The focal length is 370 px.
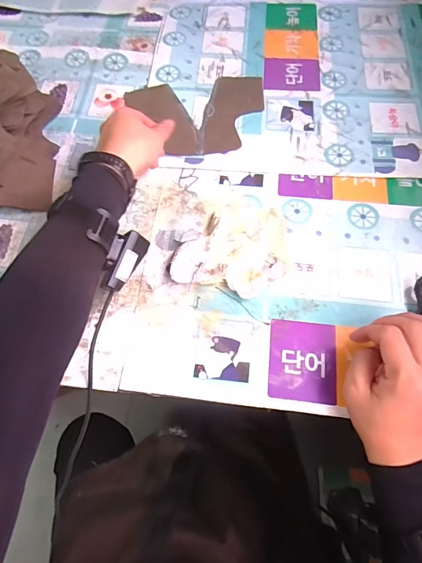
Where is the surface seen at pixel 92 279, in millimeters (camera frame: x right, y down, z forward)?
(-115, -2, 360)

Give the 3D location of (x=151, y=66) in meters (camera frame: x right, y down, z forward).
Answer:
(-0.095, -0.343, 0.594)

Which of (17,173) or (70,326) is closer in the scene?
(70,326)

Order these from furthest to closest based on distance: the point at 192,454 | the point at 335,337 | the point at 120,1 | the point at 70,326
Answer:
the point at 120,1 → the point at 192,454 → the point at 335,337 → the point at 70,326

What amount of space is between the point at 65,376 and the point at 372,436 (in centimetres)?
30.6

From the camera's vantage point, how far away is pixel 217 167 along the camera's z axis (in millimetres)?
508

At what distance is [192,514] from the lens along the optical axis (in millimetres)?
474

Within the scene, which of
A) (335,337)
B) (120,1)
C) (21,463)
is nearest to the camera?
(21,463)

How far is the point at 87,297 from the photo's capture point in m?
0.36

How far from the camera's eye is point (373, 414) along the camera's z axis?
327 mm

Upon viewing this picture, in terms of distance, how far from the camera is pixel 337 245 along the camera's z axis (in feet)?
1.50

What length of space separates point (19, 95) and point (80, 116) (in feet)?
0.38

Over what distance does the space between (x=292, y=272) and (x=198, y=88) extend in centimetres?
33.2

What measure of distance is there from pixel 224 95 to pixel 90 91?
209 millimetres

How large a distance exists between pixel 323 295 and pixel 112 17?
613mm

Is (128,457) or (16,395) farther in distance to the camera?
(128,457)

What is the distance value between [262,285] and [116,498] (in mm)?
424

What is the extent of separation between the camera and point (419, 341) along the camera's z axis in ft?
1.09

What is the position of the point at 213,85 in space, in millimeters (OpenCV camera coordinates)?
(4, -301, 571)

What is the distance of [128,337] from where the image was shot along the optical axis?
41.3 cm

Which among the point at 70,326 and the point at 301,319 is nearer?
the point at 70,326

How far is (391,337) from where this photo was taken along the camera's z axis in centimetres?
33.3

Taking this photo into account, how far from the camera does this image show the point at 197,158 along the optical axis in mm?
513
